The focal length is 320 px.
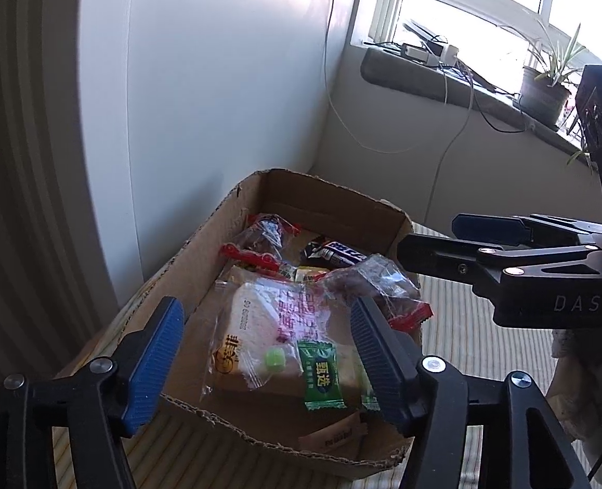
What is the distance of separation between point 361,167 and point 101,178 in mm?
665

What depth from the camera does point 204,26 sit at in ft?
0.68

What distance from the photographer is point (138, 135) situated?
20.2cm

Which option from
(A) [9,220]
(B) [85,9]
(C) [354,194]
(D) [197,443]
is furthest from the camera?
(C) [354,194]

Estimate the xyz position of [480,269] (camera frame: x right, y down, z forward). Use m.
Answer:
(0.068, 0.011, 0.110)

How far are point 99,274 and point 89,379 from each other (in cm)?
17.3

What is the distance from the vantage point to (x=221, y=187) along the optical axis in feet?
1.20

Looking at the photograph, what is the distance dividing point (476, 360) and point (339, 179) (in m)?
0.60

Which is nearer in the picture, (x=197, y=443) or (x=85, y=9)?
(x=85, y=9)

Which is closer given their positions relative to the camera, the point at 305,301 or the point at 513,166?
the point at 305,301

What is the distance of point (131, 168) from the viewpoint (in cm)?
21.0

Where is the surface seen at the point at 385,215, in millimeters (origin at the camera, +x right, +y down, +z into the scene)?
(90, -30, 335)

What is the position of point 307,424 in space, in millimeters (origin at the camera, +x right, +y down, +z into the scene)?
(7, 119, 191)

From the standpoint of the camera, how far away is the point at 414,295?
20.9 cm

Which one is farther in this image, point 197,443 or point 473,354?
point 473,354

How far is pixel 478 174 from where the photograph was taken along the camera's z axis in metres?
0.66

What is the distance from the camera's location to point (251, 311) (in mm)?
204

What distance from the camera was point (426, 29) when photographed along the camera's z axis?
0.95 m

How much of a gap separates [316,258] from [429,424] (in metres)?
0.25

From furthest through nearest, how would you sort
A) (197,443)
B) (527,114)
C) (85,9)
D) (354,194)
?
(527,114) > (354,194) > (197,443) > (85,9)

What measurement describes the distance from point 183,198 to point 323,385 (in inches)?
8.50

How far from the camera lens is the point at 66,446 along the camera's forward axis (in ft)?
0.42

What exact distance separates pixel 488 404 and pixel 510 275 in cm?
4.8
